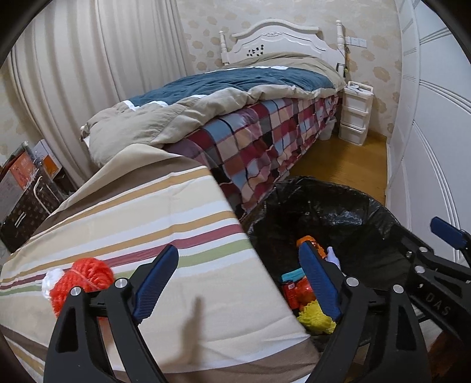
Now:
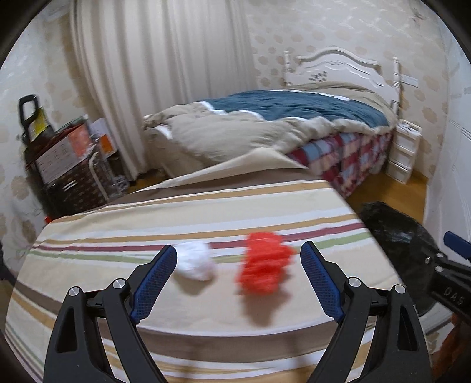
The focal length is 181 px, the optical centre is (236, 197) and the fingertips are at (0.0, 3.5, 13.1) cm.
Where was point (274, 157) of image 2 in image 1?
[139, 152]
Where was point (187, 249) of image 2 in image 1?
[49, 278]
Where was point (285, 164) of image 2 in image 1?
[154, 157]
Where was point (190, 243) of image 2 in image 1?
[51, 272]
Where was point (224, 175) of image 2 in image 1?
[99, 186]
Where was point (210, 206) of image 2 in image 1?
[87, 224]
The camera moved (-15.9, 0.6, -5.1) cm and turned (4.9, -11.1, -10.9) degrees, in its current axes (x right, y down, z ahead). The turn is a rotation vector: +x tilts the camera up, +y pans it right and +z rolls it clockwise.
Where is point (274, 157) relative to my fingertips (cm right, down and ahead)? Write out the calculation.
Match in image 1: (139, 152)
Lens distortion: too large to triangulate
Depth by eye ≈ 33.3 cm
Right of the camera ≈ 7.2 cm
Down from the camera ≈ -7.7 cm
Offset = (right, down, depth) − fingertips = (7.2, -7.7, 33.3) − (0.0, 3.5, 13.1) = (7.2, -11.2, 20.2) cm
If I closed now, would that point be between the fingertips? no
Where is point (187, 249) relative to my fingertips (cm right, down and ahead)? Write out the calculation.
Match in image 1: (49, 278)
Lens distortion: too large to triangulate
Depth by eye ≈ 19.3 cm
Right of the camera ≈ -5.5 cm
Down from the camera ≈ 5.8 cm
Offset = (right, down, depth) − fingertips = (-5.5, 5.8, 19.3) − (0.0, 3.5, 13.1) = (-5.5, 2.3, 6.2) cm
If I closed now, would that point be between the fingertips? no
